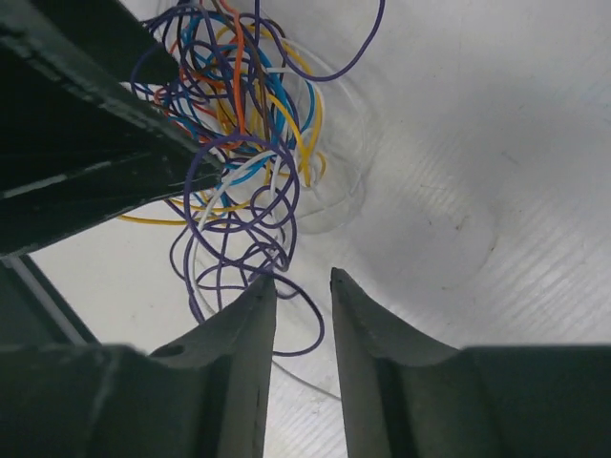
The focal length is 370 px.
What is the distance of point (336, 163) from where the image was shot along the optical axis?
193mm

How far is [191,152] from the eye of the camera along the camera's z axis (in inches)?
4.97

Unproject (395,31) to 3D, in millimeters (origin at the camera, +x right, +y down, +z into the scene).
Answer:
(42, -95, 174)

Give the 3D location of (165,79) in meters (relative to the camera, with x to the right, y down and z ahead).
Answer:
(-0.070, -0.076, 0.182)

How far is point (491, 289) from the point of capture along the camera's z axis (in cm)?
16.9

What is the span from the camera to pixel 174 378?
4.3 centimetres

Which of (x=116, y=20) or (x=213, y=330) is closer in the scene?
(x=213, y=330)

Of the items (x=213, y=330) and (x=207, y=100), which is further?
(x=207, y=100)

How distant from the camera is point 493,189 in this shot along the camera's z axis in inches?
6.48

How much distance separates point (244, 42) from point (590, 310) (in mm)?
198

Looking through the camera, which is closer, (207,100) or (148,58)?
(148,58)

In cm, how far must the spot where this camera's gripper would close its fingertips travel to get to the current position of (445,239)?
7.3

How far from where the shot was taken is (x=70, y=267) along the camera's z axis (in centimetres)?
28.9

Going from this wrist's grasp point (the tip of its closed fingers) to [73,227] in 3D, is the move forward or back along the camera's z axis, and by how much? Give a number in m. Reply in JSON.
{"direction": "back", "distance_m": 0.034}

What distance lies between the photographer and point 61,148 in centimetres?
10.2

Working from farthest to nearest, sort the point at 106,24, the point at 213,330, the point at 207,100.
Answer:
1. the point at 207,100
2. the point at 106,24
3. the point at 213,330

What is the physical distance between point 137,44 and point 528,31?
16.7 cm

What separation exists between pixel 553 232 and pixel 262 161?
138 millimetres

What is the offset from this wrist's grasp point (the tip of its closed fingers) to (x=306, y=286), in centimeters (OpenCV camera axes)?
(0.1, 1.2, 5.7)

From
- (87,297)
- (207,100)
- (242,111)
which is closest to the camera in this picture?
(242,111)

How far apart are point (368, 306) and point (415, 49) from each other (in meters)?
0.130

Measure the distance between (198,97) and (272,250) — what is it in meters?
0.097

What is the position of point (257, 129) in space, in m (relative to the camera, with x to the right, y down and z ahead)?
(-0.027, -0.057, 0.202)

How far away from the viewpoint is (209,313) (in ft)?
0.774

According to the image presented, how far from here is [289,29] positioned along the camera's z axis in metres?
0.196

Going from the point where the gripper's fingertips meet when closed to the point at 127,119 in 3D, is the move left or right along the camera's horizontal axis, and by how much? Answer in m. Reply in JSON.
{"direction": "left", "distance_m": 0.049}

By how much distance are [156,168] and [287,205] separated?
0.088 m
